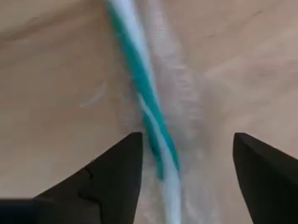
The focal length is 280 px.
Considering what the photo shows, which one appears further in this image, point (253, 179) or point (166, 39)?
point (166, 39)

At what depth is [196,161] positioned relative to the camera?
0.13 meters

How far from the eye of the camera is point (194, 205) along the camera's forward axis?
0.435 ft

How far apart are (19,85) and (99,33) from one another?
0.04m

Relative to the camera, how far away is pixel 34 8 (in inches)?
4.01

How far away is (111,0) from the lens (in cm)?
10.4

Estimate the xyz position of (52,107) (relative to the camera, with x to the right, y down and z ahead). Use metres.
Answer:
(-0.038, -0.002, 0.111)

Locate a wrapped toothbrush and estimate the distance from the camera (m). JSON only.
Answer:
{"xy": [142, 97], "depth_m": 0.111}

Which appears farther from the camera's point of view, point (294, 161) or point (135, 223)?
point (135, 223)

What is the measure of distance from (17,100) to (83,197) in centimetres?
6.2

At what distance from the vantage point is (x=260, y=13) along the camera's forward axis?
0.12 m

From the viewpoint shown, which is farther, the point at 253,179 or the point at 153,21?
the point at 153,21

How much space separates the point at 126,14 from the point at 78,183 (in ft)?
0.21

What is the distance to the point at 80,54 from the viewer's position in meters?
0.11

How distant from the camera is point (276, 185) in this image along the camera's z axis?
72 mm

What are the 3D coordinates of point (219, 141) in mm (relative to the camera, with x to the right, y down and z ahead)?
(33, 14, 127)

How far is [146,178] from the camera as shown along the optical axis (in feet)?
0.41

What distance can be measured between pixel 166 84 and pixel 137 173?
40 mm
